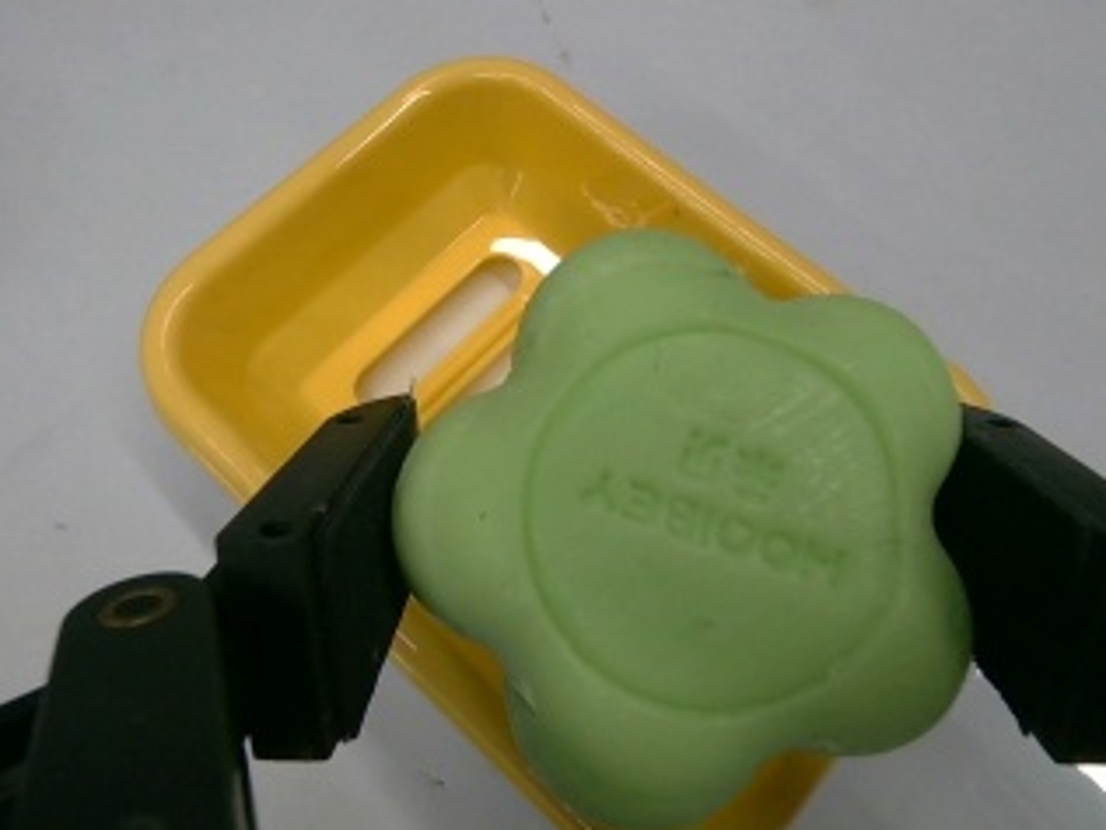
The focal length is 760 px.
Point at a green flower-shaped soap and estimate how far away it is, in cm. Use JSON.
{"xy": [666, 499], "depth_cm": 7.1}
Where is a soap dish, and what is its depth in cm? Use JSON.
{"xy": [414, 232], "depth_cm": 15.6}
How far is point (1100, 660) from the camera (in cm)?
6.8
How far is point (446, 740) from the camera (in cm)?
13.6
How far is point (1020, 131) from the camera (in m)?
0.187
